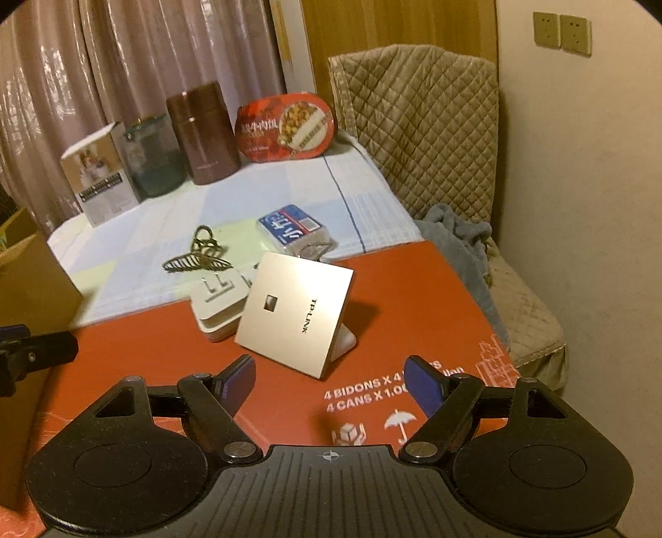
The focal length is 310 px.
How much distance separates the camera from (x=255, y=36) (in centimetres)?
103.0

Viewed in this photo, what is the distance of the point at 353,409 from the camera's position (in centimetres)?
21.2

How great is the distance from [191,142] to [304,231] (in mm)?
363

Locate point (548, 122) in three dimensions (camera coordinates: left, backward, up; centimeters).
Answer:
(-51.1, -51.7, 38.5)

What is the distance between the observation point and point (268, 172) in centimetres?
53.4

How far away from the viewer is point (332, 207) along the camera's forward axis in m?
0.41

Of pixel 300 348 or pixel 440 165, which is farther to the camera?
pixel 440 165

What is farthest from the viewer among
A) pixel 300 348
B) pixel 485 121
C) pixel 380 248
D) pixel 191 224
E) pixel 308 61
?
pixel 485 121

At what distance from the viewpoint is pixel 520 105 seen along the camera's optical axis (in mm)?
582

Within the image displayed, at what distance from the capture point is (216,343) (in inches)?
10.83

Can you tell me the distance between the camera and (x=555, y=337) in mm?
556

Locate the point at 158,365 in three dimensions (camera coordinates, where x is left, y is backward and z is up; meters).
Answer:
(0.170, -0.264, -0.078)

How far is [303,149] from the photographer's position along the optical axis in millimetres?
539

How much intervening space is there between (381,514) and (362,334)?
0.22 m

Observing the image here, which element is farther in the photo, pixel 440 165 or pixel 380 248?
pixel 440 165

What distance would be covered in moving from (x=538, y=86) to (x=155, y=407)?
854mm

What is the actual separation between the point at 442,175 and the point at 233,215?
52.0 centimetres

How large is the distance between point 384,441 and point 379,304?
12.7 centimetres

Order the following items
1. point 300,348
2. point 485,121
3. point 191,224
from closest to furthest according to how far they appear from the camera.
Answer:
point 300,348, point 191,224, point 485,121

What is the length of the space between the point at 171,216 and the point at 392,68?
1.762 ft

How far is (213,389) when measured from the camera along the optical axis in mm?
98

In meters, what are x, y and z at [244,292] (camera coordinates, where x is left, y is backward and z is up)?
(0.080, -0.278, -0.006)

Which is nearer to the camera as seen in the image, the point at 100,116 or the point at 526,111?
the point at 526,111
